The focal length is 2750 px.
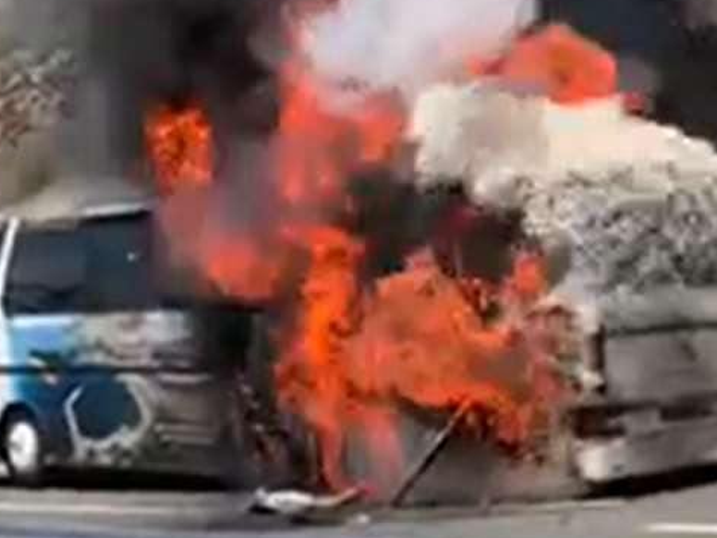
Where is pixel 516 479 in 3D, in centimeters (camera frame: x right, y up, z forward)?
(93, -124, 1617)

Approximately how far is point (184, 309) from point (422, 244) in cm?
395

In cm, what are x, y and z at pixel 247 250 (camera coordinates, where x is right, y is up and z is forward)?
(-69, 11, 1716)

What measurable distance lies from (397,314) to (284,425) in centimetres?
165

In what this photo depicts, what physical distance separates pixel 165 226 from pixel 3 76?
15639mm

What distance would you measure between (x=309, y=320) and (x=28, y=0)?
5.15m

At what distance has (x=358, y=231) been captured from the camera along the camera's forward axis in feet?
53.5

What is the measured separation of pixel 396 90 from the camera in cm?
1694

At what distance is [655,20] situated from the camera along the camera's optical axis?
2259cm

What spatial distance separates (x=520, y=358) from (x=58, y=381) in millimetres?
7630

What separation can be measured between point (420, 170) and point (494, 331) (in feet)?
3.40

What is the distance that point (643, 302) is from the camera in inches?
622

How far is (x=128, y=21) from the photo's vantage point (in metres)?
19.4

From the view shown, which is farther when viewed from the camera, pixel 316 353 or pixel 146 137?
pixel 146 137

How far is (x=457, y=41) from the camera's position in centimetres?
1738

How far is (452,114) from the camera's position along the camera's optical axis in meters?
16.0

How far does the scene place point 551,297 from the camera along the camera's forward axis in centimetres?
1553

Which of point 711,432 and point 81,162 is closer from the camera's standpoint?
point 711,432

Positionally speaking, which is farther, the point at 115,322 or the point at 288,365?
the point at 115,322

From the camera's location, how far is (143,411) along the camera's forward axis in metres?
21.1

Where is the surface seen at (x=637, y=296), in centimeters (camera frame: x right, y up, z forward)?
(160, -16, 1578)
